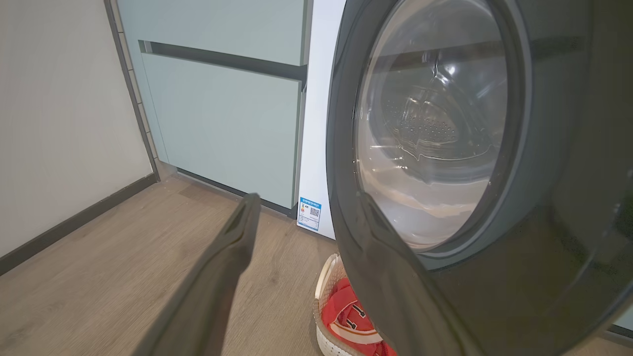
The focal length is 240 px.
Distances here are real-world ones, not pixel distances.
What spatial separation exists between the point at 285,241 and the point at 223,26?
0.600 m

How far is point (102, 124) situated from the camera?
2.406 ft

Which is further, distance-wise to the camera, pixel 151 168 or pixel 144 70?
pixel 151 168

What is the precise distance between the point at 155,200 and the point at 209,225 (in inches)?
10.22

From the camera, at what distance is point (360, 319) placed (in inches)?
19.40

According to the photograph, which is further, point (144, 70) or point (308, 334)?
point (144, 70)

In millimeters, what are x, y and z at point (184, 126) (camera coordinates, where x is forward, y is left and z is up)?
(766, 407, 134)

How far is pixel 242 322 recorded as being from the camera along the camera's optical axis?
0.554 meters

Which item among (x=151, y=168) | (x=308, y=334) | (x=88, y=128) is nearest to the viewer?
(x=308, y=334)

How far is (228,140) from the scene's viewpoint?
28.19 inches

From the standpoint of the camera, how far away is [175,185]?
0.971m

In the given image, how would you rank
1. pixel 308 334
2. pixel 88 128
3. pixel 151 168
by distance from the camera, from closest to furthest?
pixel 308 334 < pixel 88 128 < pixel 151 168

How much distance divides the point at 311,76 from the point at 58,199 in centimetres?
80.7

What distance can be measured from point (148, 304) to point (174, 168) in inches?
23.18

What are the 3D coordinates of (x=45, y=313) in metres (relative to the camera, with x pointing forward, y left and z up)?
(0.525, 0.625, -0.336)

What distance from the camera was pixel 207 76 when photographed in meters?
0.627

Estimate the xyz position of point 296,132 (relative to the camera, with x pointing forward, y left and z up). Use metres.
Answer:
(0.603, 0.044, 0.092)

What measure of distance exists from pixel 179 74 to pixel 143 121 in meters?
0.304

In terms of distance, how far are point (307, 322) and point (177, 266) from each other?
0.387 meters

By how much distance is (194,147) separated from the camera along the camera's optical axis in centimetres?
80.0

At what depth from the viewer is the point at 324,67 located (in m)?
0.494

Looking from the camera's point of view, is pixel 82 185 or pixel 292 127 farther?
pixel 82 185

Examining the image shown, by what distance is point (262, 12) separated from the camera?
48.5 centimetres
